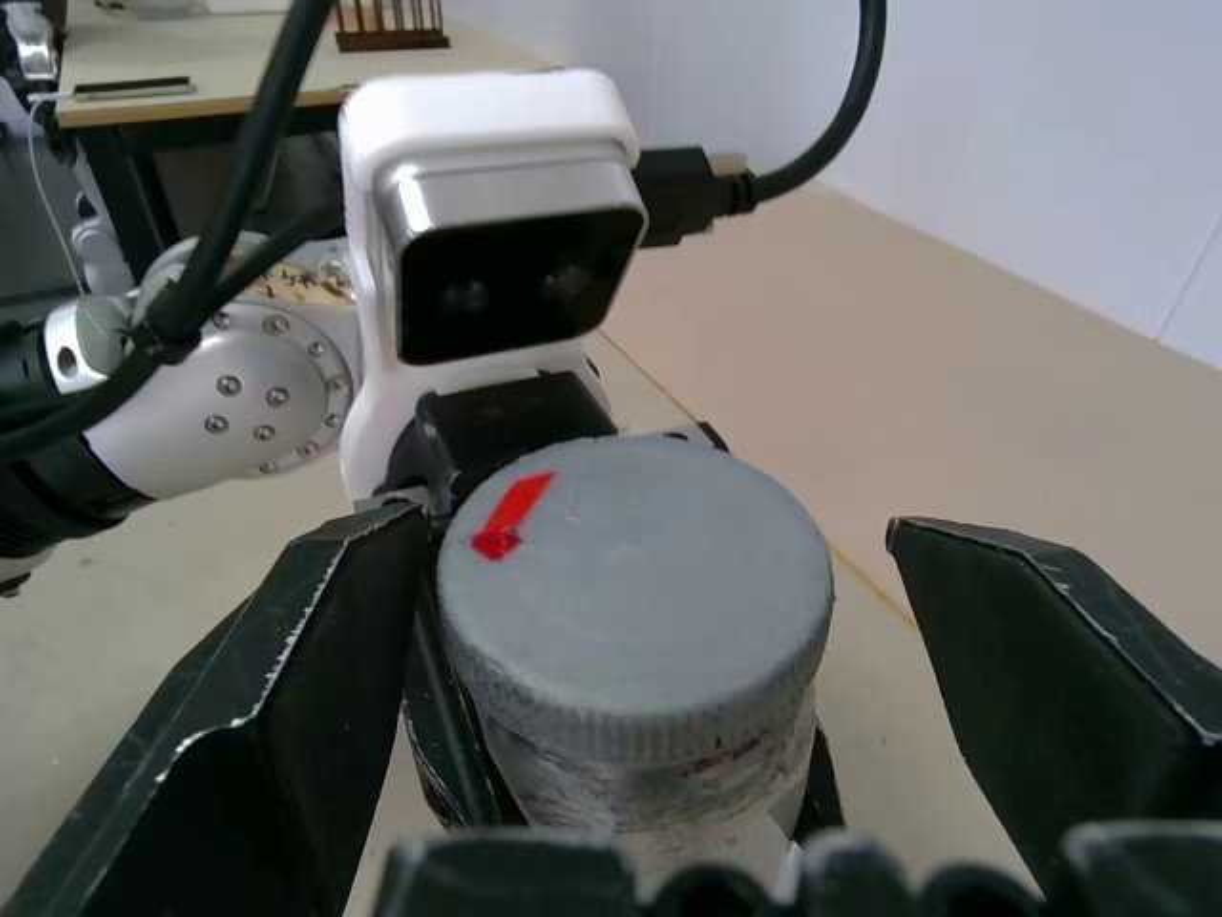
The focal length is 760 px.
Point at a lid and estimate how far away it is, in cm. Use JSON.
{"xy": [634, 587], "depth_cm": 8.7}
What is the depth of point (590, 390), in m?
0.155
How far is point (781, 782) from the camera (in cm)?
9.5
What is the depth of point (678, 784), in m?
0.082
